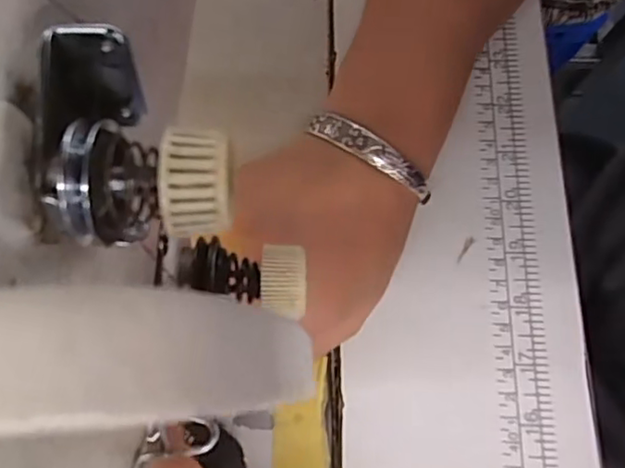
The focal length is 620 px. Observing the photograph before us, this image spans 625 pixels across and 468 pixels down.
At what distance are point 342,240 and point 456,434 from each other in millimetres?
108

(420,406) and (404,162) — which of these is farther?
(420,406)

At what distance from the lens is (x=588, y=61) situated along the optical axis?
0.975 metres

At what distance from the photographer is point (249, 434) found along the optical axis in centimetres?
27.7

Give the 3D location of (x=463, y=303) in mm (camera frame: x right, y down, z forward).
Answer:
(70, 31, 292)

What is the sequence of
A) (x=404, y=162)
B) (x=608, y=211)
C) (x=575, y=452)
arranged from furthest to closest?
(x=608, y=211), (x=575, y=452), (x=404, y=162)

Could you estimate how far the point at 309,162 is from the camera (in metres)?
0.248

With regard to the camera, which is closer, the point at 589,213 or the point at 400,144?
the point at 400,144

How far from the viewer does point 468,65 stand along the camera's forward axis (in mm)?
269

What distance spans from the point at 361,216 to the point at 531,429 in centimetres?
12.5

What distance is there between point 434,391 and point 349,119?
0.128 meters

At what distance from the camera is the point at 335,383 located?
0.937 feet

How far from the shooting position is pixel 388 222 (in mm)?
247

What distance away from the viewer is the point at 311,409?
28.1 cm

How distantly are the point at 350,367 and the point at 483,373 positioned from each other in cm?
5.9

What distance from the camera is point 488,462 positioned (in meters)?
0.277

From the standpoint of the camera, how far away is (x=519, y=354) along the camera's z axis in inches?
11.27

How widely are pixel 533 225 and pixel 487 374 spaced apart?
0.074 meters

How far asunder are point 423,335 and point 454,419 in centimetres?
3.8

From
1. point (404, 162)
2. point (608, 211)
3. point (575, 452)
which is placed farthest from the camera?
point (608, 211)

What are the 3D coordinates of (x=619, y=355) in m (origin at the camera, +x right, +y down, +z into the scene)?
(0.196, 0.076, 0.407)

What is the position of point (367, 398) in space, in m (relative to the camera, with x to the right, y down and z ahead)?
(0.024, 0.073, 0.282)

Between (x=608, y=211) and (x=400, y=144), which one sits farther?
(x=608, y=211)
